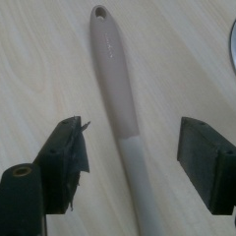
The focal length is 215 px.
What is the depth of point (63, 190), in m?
0.071
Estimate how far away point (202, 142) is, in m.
0.082
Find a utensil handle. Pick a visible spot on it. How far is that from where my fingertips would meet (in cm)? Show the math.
Where the fingertips would meet: at (127, 130), depth ≈ 11.2 cm
Utensil handle: at (117, 93), depth ≈ 16.7 cm
Forward = object depth − fingertip depth = 16.7 − 11.2 = 5.5 cm
Right of the fingertips ≈ -0.4 cm
Down from the fingertips ≈ -2.5 cm
Straight-line distance = √(forward² + right² + down²) = √(5.5² + (-0.4)² + (-2.5)²) = 6.1 cm
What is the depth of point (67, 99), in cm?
16.7
